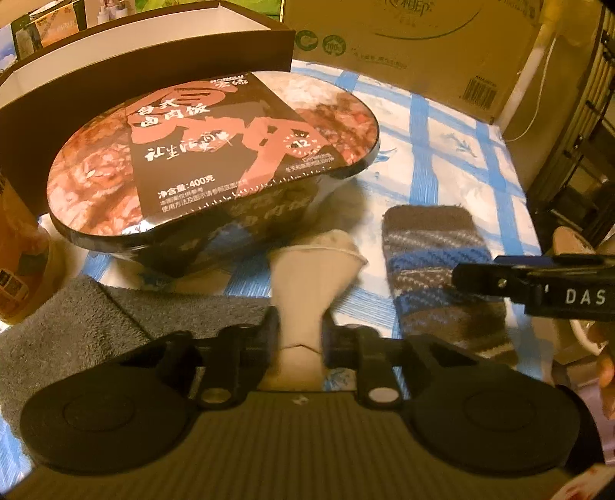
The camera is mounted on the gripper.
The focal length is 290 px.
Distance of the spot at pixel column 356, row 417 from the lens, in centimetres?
approx. 5.3 centimetres

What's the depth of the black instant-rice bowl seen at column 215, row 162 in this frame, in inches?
approx. 5.0 inches

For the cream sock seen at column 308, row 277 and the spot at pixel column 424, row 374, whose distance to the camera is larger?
the cream sock seen at column 308, row 277

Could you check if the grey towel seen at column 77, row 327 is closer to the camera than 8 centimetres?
nope

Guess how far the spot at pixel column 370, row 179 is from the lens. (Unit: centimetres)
approx. 26.5 centimetres

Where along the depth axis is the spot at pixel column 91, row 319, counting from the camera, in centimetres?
approx. 12.2 centimetres

